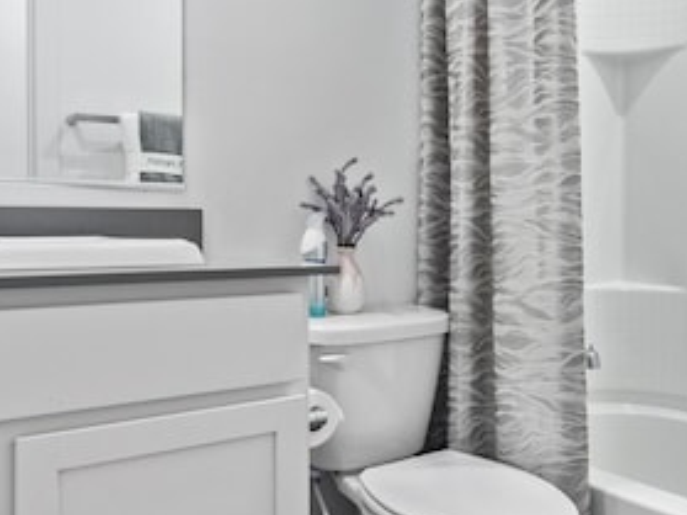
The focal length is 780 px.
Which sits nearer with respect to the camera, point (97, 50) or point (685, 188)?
point (97, 50)

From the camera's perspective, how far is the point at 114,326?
106 cm

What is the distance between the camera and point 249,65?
1727 millimetres

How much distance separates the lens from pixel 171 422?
3.61 ft

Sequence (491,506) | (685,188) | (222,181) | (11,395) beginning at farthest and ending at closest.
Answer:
(685,188) → (222,181) → (491,506) → (11,395)

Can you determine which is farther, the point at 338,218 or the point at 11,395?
the point at 338,218

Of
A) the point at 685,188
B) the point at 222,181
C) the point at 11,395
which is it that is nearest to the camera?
the point at 11,395

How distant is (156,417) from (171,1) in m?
0.93

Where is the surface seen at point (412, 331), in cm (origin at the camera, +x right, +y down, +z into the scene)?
(15, 16, 170)

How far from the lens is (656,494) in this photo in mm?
1654

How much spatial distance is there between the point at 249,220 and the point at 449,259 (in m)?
0.52

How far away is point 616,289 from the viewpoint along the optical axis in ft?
7.69

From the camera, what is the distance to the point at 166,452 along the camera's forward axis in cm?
110

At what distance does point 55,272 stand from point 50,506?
0.98 ft

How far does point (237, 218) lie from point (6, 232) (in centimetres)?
48

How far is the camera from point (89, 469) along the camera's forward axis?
1042mm

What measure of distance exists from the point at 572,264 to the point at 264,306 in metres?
0.78

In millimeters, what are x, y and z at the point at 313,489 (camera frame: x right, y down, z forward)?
(-69, 532, 1817)

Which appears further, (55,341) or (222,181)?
(222,181)

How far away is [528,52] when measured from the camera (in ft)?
5.55

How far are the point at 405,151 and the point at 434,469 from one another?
79 centimetres

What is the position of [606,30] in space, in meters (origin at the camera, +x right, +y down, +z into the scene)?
(0.80, -0.69, 2.34)

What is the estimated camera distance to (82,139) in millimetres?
1569
